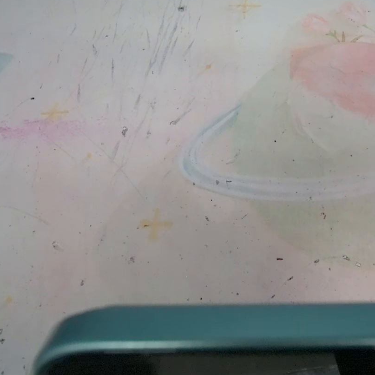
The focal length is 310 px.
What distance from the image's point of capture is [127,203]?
26.0cm

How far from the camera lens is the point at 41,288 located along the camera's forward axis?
0.805 feet

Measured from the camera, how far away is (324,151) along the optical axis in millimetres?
243

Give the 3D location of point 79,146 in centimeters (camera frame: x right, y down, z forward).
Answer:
(-8.6, -2.9, 29.3)

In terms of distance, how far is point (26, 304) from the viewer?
0.243 metres

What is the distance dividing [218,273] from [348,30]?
0.242 metres

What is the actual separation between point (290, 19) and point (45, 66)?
9.10 inches

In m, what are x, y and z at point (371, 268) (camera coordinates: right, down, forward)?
(0.130, 0.053, 0.195)

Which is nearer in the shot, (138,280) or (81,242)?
(138,280)

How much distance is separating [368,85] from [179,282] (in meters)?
0.222

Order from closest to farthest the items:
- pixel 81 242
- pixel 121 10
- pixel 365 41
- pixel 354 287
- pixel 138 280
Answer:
pixel 354 287, pixel 138 280, pixel 81 242, pixel 365 41, pixel 121 10

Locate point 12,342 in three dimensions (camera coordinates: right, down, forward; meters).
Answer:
(-0.118, 0.101, 0.233)

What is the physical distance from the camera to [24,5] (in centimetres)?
38.2

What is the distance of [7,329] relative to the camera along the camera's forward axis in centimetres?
23.8

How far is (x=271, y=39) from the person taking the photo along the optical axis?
0.995 feet

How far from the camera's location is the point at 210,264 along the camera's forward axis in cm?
22.4

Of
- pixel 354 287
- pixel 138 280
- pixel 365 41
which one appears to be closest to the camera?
pixel 354 287

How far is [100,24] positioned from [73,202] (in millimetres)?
176

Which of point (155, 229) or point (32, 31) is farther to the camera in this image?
point (32, 31)

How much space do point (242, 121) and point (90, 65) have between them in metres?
0.153

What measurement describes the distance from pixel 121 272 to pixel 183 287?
4.7 cm

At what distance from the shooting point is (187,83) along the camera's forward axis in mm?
299

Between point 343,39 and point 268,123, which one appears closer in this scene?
point 268,123
